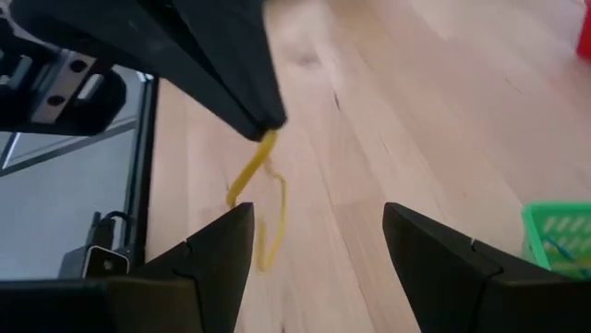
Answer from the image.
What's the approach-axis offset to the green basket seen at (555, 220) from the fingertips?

About 58 mm, forward only.

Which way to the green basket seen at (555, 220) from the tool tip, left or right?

Right for the green basket seen at (555, 220).

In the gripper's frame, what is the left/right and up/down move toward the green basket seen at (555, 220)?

It's 143 mm to the right and 36 mm down.

